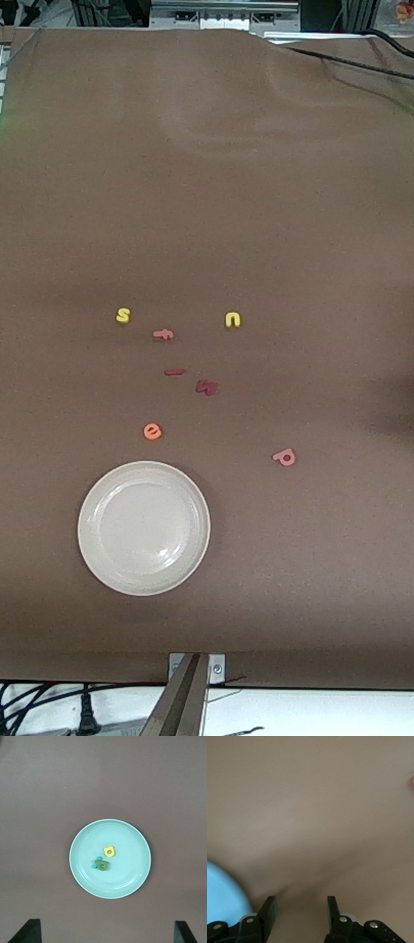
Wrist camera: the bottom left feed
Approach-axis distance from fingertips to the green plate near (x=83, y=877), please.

Approximately 407 mm.

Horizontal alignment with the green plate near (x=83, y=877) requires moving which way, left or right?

It's left for the green plate near (x=83, y=877).

